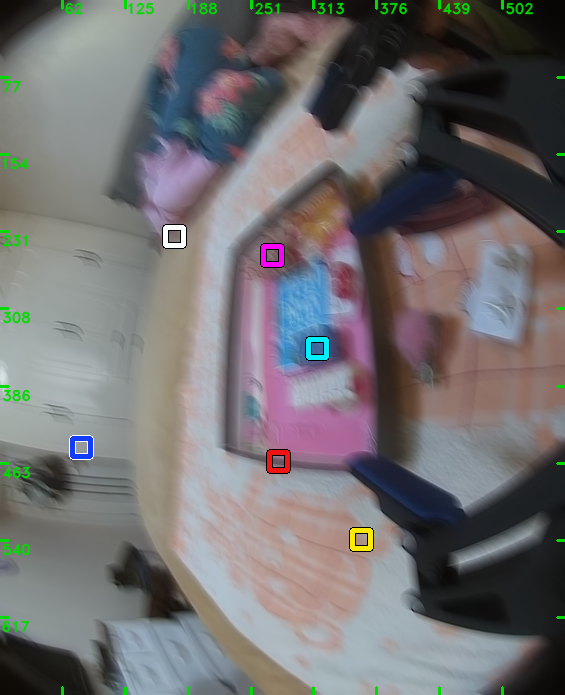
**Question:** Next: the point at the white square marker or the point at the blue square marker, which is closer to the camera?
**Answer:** point at the white square marker

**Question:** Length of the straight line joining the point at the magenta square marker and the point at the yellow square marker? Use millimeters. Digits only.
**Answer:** 311

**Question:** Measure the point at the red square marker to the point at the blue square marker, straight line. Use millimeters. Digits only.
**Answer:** 2590

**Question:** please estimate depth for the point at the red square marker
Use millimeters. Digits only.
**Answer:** 241

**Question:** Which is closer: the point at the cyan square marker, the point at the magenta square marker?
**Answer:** point at the cyan square marker

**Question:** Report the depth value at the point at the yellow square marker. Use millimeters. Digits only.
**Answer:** 176

